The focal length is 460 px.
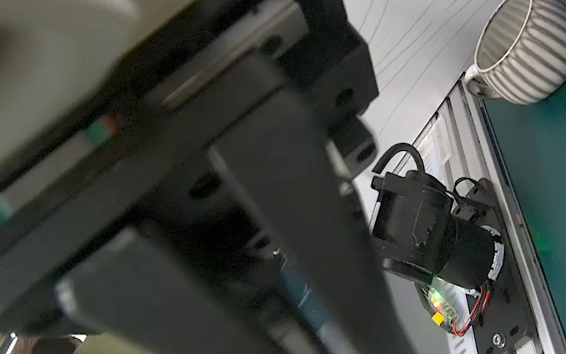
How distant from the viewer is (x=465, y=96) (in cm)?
59.4

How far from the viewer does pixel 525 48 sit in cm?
40.5

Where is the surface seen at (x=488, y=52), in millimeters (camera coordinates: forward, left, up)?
(477, -225, 128)

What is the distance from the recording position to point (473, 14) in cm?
57.8

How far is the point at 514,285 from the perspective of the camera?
374 millimetres

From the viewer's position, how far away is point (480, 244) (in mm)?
400

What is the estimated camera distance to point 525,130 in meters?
0.450

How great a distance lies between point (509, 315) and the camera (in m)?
0.367

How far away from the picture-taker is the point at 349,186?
9.6 cm

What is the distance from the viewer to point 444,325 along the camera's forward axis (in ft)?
1.444

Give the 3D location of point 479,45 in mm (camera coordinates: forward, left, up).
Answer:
(478, -213, 134)
